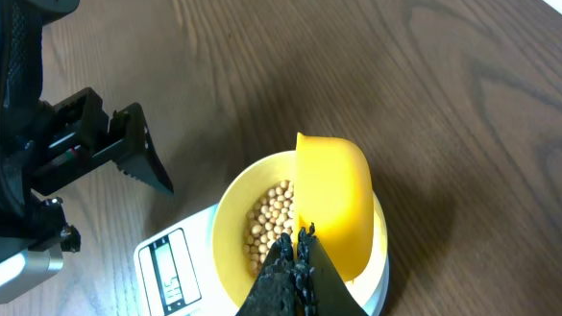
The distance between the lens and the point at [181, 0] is 17.5 in.
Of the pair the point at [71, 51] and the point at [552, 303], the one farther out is the point at [71, 51].
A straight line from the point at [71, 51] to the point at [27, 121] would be 13.8 in long.
